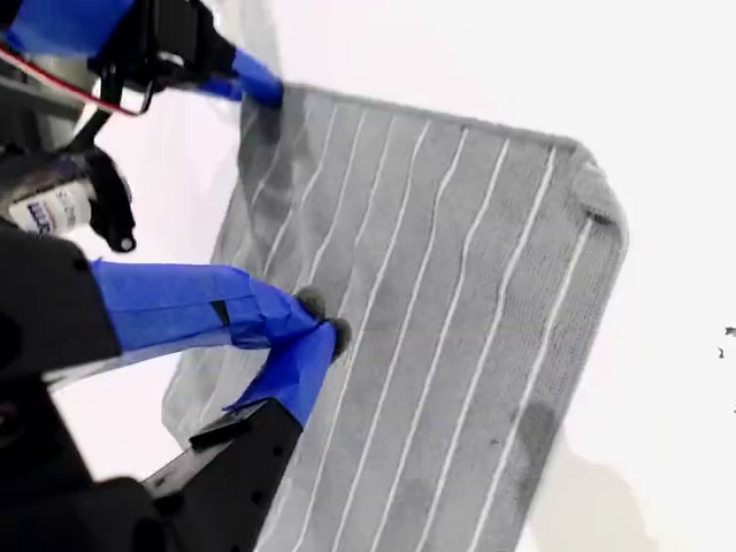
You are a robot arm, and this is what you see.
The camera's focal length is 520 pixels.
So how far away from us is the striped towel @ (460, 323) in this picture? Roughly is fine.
approximately 25 cm
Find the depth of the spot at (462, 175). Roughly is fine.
approximately 25 cm
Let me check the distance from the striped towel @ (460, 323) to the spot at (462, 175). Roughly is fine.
approximately 7 cm
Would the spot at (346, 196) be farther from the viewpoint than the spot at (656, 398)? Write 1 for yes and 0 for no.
1
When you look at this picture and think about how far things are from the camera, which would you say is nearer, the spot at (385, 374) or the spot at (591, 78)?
the spot at (591, 78)
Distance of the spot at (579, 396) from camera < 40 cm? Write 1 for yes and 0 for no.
1
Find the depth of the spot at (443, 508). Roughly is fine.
approximately 25 cm
